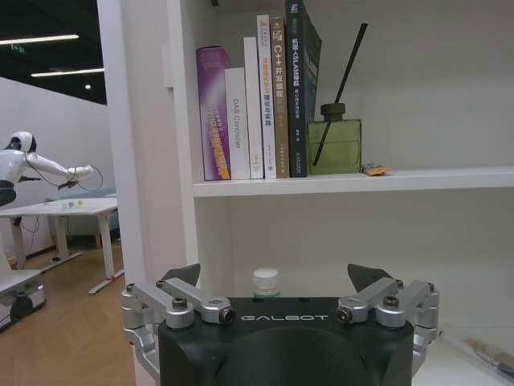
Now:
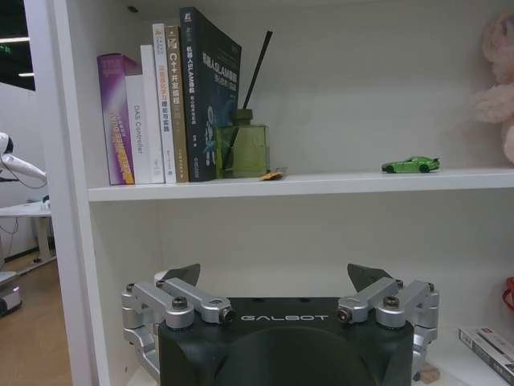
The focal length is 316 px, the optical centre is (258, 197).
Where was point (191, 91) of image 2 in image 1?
[296, 84]
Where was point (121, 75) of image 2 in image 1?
[220, 68]
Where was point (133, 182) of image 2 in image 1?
[229, 178]
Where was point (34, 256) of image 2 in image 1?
[53, 254]
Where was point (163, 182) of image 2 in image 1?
[262, 177]
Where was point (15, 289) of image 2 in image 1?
[40, 287]
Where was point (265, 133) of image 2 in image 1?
[361, 127]
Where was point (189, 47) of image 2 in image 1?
[294, 39]
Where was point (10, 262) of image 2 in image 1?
[30, 260]
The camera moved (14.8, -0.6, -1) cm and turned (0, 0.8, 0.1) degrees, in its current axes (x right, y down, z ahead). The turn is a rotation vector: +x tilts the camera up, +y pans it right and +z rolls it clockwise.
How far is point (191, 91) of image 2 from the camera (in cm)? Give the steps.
In image 1: (296, 84)
Lens distortion: small
With the camera's turn undone = (296, 84) rotated by (0, -0.8, -0.1) degrees = (291, 84)
Parallax in x = 291 - 191 = 100 px
Pixels from centre = 291 - 258 = 33 px
Depth = (focal length * move right - pixels from centre * move ahead) / parallax = (316 * 14.8 - 33 * (-1)) / 100 = (4676.8 - (-33)) / 100 = 4709.8 / 100 = 47.1 cm
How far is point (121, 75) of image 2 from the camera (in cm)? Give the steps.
In image 1: (220, 68)
Lens distortion: small
With the camera's turn undone = (220, 68) rotated by (0, -0.8, -0.1) degrees = (215, 68)
Parallax in x = 215 - 121 = 94 px
Pixels from centre = 215 - 258 = -43 px
Depth = (focal length * move right - pixels from centre * move ahead) / parallax = (316 * 14.8 - (-43) * (-1)) / 94 = (4676.8 - 43) / 94 = 4633.8 / 94 = 49.3 cm
